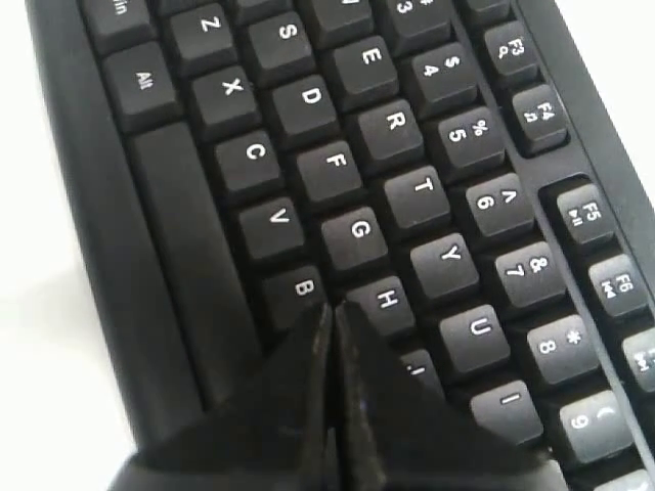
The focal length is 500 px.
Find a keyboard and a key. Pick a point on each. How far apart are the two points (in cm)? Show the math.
Keyboard: at (415, 161), depth ≈ 13.3 cm
Key: at (141, 91), depth ≈ 13.4 cm
Offset in the image plane ≈ 7.5 cm
Depth offset = 13.4 − 13.3 = 0.1 cm
Straight-line distance = √(offset in the image plane² + depth offset²) = √(7.5² + 0.1²) = 7.5 cm
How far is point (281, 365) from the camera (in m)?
0.085
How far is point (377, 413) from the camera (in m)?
0.069
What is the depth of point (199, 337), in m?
0.125
